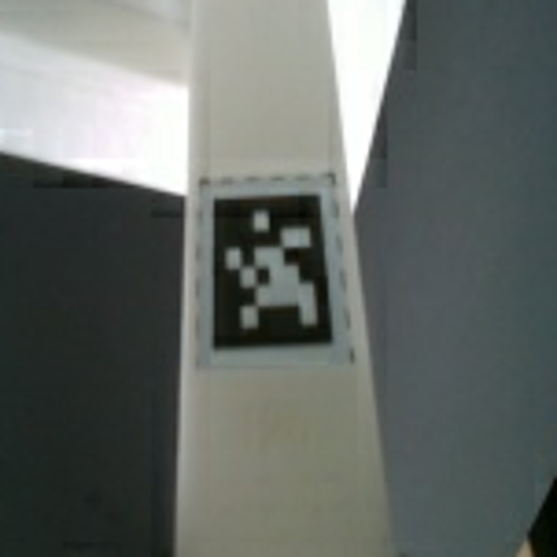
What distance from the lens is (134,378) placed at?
0.29 metres

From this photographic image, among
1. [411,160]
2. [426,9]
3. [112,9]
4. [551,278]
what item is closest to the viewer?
[112,9]

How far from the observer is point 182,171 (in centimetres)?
21.4

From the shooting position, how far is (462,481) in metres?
0.34

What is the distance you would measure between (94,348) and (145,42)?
0.11 meters

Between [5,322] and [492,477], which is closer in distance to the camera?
[5,322]

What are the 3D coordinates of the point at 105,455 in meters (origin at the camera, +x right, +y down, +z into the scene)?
(-0.094, 0.054, 0.311)

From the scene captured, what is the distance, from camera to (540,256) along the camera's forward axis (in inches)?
11.14

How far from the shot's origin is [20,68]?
0.640 feet

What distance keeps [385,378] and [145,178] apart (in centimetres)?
14.8

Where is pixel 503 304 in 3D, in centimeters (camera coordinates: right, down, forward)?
(11.0, 0.7, 29.3)

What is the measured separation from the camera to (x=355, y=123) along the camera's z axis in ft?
0.70

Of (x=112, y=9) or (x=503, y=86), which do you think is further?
(x=503, y=86)

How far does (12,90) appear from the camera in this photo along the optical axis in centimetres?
19.8

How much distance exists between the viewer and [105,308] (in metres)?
0.27

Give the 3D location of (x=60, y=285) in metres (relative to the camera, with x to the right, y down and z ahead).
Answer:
(-0.101, 0.002, 0.265)

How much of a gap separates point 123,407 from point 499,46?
0.655 feet

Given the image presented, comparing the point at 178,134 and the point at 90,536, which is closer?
the point at 178,134

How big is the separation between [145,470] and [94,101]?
0.15m

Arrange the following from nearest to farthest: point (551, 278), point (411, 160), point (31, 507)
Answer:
1. point (411, 160)
2. point (551, 278)
3. point (31, 507)

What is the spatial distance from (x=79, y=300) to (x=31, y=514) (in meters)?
0.10

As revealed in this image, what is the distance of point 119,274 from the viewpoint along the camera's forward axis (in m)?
0.27

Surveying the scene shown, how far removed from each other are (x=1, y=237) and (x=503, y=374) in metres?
0.25
